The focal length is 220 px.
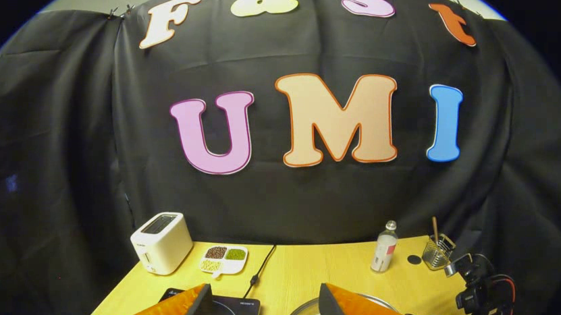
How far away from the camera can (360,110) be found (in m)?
0.582

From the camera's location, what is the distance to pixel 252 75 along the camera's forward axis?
596mm

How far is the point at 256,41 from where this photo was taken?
22.43 inches

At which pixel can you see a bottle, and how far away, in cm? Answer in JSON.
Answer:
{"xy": [385, 247], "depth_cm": 49.1}

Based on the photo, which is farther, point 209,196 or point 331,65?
point 209,196

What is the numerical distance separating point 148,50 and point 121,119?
1.067 feet

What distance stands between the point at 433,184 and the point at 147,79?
3.550ft

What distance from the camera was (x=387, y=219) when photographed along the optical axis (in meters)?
0.657

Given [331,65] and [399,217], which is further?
[399,217]

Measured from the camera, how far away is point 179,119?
0.650m

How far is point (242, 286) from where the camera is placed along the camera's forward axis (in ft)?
1.632

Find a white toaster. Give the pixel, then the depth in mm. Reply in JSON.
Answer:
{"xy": [161, 250], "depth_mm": 527}

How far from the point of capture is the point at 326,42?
548 mm

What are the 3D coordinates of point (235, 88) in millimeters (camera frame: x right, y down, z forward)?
(-130, -239, 611)

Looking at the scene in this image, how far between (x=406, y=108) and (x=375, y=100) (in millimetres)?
106

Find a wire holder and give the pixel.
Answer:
(436,254)

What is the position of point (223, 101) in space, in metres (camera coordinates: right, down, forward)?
(-0.167, -0.198, 0.621)

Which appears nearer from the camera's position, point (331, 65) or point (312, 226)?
point (331, 65)

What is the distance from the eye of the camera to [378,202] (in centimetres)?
64.8

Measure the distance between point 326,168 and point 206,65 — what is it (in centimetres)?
52.4
